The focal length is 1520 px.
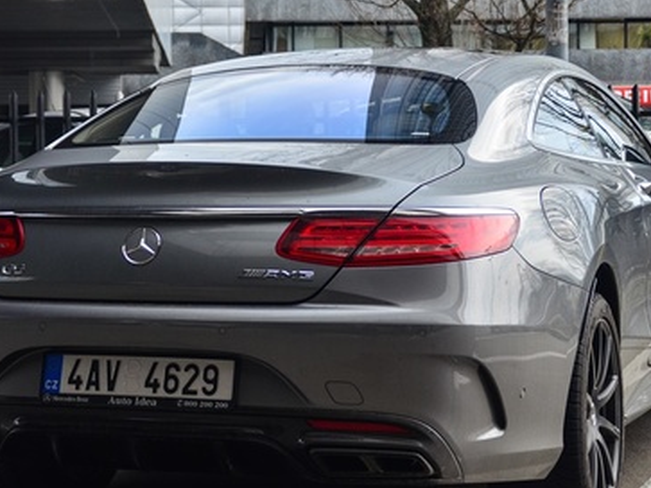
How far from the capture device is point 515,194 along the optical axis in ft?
13.5

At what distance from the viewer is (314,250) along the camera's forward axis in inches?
149

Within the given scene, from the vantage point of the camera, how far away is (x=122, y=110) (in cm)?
503

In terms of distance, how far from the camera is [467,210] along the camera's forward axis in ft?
12.8

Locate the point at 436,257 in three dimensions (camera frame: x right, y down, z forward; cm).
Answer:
(28, 3, 379)

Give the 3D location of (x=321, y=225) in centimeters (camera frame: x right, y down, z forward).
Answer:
(-1, -5, 380)

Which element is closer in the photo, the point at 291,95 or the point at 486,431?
the point at 486,431

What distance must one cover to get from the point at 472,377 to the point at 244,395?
57 centimetres

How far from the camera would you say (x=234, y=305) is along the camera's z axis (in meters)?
3.82

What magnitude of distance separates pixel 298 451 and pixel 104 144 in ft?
4.37

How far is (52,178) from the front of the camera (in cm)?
420

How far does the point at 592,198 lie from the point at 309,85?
0.94m

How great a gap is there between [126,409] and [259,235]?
57cm

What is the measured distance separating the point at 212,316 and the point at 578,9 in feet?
157

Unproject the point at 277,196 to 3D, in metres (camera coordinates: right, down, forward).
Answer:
(-0.12, -0.12, 3.88)

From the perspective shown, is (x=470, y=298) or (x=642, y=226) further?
(x=642, y=226)

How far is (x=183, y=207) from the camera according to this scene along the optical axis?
3.91 m

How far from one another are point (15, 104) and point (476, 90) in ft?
16.9

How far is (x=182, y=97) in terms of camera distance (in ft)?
16.2

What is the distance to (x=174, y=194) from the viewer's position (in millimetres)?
3957

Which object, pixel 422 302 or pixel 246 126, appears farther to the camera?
pixel 246 126
